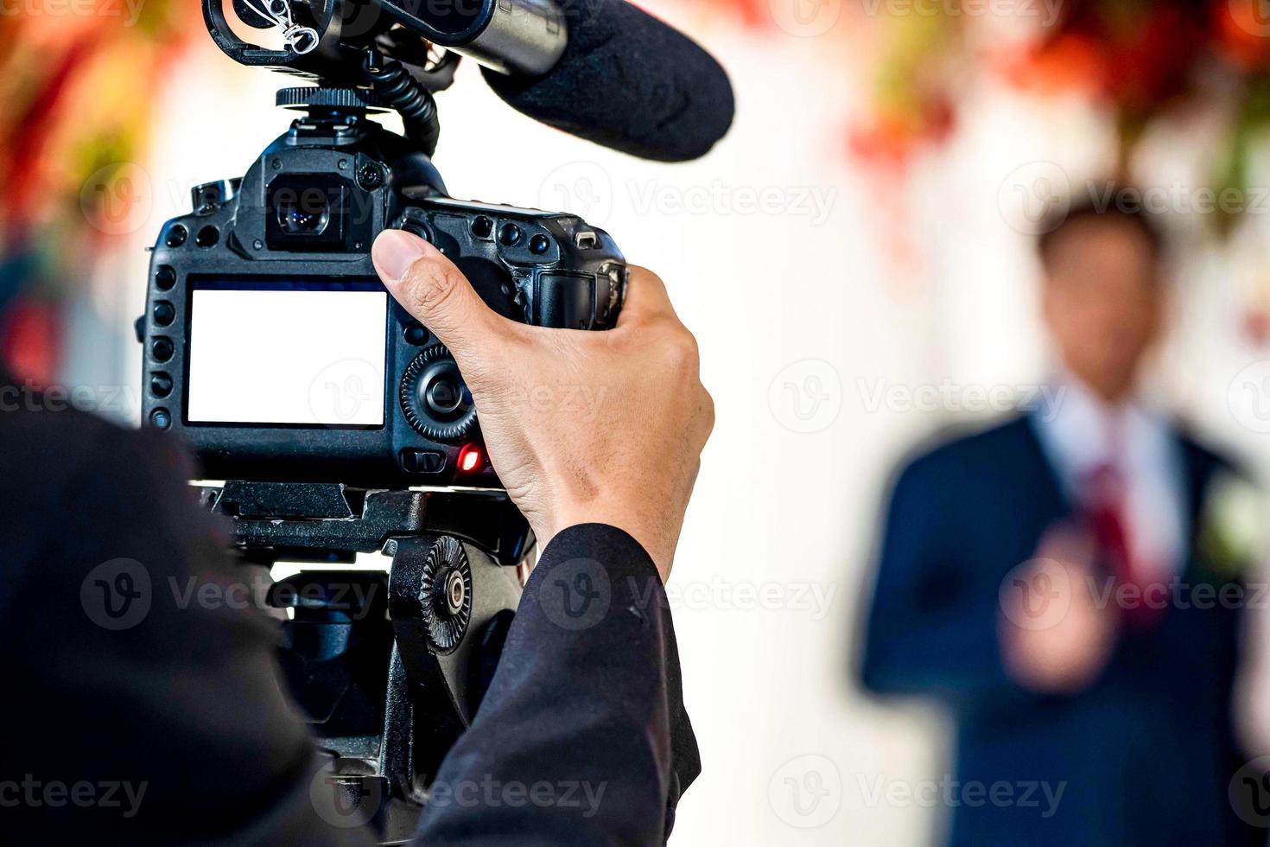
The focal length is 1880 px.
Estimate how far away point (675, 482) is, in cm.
56.2
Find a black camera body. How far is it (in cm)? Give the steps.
Pixel: (327, 318)
Opposite edges: (145, 367), (606, 234)
Size in the image = √((606 − 145)² + (367 − 234)²) = 480 px
Real size ≈ 14.8 cm
Depth = focal length × real size ÷ size in the image = 1880 × 14.8 ÷ 480 = 58.0 cm
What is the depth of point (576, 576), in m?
0.527
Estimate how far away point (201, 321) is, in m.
0.587
